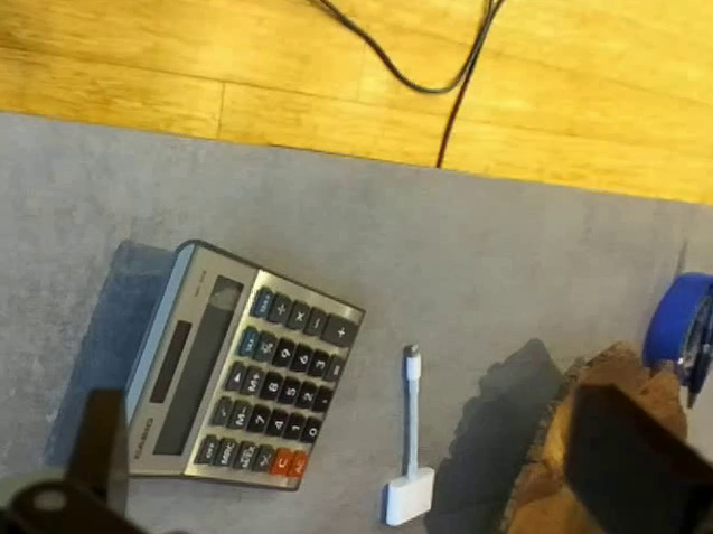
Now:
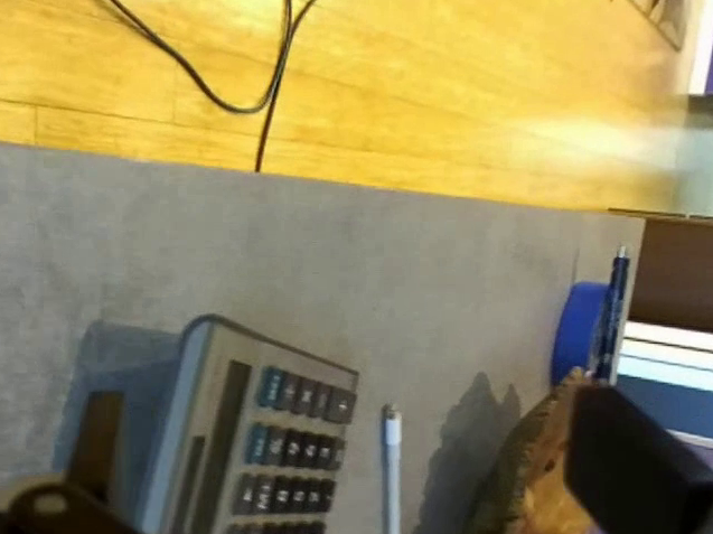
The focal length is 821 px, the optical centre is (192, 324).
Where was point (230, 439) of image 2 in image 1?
[221, 334]
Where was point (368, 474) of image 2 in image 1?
[385, 399]
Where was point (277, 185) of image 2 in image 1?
[289, 158]
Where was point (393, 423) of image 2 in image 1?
[413, 361]
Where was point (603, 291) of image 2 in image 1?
[708, 282]
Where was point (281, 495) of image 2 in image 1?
[272, 386]
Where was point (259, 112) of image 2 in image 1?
[449, 92]
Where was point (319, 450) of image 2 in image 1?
[313, 361]
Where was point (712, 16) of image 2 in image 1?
out of view
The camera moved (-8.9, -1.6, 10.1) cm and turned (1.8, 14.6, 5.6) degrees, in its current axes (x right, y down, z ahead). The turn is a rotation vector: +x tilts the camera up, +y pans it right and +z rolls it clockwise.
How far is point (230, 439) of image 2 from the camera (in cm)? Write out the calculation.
Same point in image 1: (221, 334)
Lens distortion: small
Without the rotation = (221, 334) rotated by (-1.8, -14.6, -5.6) degrees = (11, 368)
Disparity in x = 11 - 230 = -219 px
Pixels from centre = 11 - 192 = -181 px
Depth = (focal length * move right - pixels from centre * move ahead) / disparity = (821 * (-8.9) - (-181) * 10.1) / (-219) = (-7306.9 - (-1828.1)) / (-219) = -5478.8 / (-219) = 25.0 cm
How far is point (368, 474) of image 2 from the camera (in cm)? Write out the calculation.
Same point in image 1: (385, 399)
Lens distortion: small
Without the rotation = (385, 399) rotated by (-1.8, -14.6, -5.6) degrees = (180, 414)
Disparity in x = 180 - 368 = -188 px
Pixels from centre = 180 - 192 = -12 px
Depth = (focal length * move right - pixels from centre * move ahead) / disparity = (821 * (-8.9) - (-12) * 10.1) / (-188) = (-7306.9 - (-121.2)) / (-188) = -7185.7 / (-188) = 38.2 cm
